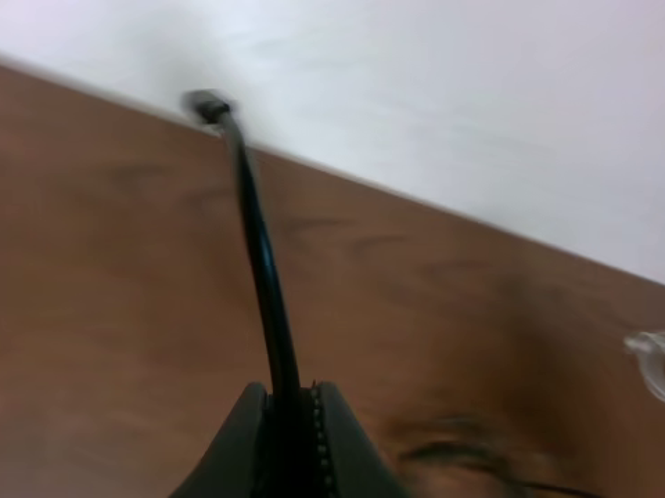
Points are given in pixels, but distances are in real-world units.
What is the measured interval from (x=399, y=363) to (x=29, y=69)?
1.764 ft

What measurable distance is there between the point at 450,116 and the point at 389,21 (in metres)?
0.137

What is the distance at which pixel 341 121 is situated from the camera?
0.512 metres

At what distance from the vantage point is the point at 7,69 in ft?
1.547

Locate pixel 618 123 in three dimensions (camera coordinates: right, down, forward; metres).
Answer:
(0.298, -0.131, 0.495)

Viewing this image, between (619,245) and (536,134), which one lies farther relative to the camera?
(619,245)

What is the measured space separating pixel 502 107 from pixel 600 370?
429mm

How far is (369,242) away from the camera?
0.592 metres

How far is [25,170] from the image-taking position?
439 millimetres

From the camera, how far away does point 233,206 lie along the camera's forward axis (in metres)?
0.527

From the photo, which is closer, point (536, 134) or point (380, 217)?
point (536, 134)

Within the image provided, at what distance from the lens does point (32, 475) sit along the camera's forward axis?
0.347 metres

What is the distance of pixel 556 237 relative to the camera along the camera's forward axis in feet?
2.305

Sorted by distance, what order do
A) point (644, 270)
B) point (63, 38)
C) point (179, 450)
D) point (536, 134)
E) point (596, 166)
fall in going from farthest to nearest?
point (644, 270), point (596, 166), point (536, 134), point (63, 38), point (179, 450)

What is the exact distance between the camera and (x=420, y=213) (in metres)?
0.651

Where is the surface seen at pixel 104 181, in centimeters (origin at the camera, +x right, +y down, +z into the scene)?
(-24.9, -7.4, 47.1)

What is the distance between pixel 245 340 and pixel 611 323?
0.581 metres
